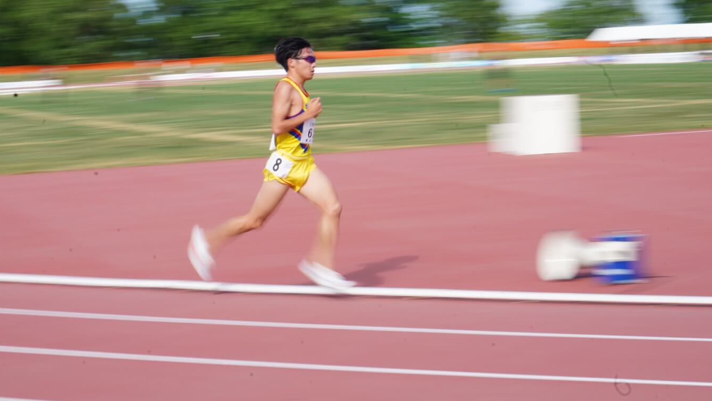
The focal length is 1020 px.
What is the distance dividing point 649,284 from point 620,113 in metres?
19.5

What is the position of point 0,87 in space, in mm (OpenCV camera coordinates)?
(-17891, -5696, 50896)

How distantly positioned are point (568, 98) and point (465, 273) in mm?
9048

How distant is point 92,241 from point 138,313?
11.3 feet

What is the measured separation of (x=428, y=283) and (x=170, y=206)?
17.9 feet

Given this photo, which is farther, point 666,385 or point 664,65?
point 664,65

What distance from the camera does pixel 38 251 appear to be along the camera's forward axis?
33.6 ft

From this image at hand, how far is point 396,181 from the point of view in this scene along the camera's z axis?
48.4ft

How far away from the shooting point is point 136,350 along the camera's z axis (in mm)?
6533

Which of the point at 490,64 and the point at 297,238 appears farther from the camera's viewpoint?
the point at 490,64

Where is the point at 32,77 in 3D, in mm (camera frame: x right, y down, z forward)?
(-17725, -6747, 55379)

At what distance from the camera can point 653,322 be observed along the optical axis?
7028 millimetres

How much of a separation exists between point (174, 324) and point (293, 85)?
75.4 inches

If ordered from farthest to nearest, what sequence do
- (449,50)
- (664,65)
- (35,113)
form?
(449,50)
(664,65)
(35,113)

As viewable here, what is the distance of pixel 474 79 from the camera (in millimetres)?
47819

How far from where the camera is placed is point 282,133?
24.4 feet

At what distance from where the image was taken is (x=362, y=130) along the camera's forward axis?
25.0 meters

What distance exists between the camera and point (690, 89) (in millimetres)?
35490

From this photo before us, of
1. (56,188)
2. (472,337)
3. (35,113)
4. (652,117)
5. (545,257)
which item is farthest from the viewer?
(35,113)

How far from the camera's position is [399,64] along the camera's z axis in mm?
59304

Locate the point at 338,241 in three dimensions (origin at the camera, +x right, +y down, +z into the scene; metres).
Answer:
(-0.18, 0.42, 10.47)

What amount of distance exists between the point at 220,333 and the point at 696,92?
97.7 feet

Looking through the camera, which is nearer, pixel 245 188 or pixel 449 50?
pixel 245 188
